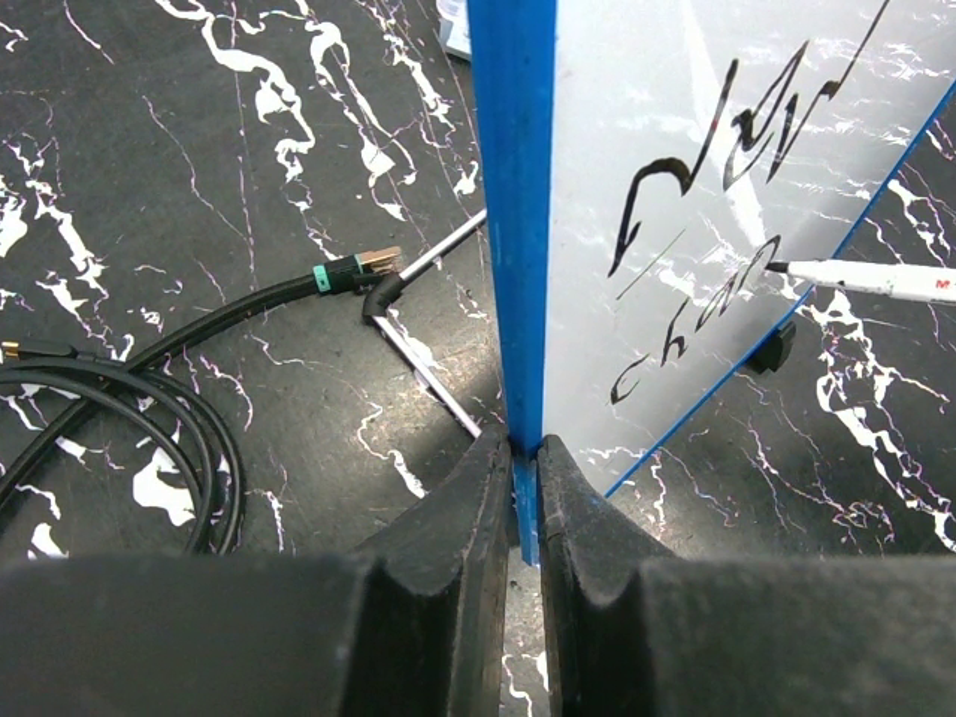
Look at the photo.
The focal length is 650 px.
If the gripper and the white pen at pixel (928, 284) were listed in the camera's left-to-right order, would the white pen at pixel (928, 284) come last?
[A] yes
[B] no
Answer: [A] yes
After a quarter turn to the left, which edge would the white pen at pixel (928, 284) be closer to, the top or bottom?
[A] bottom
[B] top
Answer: [B] top
